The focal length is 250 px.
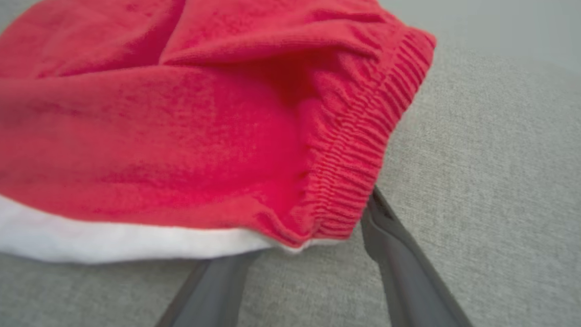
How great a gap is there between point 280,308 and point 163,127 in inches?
3.02

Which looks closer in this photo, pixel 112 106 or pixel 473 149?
pixel 112 106

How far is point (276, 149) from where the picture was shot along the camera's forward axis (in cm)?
9.2

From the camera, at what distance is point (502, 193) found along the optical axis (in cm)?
12.6

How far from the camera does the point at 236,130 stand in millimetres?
91

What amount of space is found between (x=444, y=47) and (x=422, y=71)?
182 millimetres

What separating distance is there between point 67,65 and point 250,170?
0.281 ft

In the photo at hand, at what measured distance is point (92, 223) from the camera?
0.088 m

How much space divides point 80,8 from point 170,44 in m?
0.082

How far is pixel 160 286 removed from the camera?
9.2 cm

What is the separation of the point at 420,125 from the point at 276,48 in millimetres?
109

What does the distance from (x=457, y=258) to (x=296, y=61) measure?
0.106 metres

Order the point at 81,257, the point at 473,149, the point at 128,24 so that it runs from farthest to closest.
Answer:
1. the point at 473,149
2. the point at 128,24
3. the point at 81,257

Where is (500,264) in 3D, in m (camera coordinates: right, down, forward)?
(0.094, 0.045, 0.105)

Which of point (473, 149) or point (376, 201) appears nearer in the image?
point (376, 201)

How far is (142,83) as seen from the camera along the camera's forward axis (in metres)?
0.088

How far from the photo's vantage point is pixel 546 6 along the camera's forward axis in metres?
0.407

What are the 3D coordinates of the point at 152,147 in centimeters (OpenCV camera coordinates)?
(-4.8, -0.6, 9.1)

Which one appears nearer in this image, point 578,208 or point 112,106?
point 112,106

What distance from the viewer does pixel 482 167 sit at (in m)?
0.135

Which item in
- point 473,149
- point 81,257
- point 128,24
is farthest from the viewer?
point 473,149

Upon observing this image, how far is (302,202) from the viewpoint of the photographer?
0.269ft

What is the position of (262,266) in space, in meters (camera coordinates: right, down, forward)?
(-0.011, 0.040, 0.098)
